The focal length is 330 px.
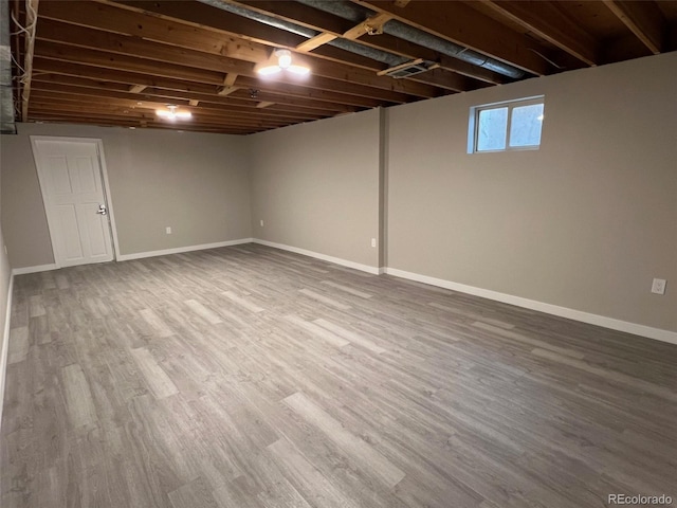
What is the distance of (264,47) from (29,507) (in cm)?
304

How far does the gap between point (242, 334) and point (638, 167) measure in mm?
3669

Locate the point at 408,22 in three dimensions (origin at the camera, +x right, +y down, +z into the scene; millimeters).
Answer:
(395, -1297, 1866)

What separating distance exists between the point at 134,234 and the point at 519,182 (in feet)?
20.4

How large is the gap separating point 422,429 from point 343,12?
2.37 metres

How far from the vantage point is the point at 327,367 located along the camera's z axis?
249cm

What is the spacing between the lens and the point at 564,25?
2254 millimetres

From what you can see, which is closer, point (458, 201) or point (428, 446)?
point (428, 446)

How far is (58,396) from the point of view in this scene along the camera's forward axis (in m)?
2.19

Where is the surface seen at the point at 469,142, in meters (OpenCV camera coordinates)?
(1.49, -1.27, 3.79)

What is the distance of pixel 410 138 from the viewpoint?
4305mm

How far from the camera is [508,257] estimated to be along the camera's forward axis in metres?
3.64

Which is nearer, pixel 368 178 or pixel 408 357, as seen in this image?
pixel 408 357

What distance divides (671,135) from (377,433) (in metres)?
3.13

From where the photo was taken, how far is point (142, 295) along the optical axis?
414 centimetres

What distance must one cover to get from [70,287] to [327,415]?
173 inches

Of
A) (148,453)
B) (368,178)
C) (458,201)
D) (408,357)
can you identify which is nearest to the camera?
(148,453)

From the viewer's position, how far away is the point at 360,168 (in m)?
4.87

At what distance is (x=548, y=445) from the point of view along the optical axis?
1735mm

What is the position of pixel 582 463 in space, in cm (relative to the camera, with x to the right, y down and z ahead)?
(119, 102, 162)

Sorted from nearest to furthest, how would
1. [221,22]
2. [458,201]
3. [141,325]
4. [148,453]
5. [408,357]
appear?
[148,453]
[221,22]
[408,357]
[141,325]
[458,201]

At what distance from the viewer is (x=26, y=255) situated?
17.0 ft

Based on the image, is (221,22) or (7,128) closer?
(221,22)
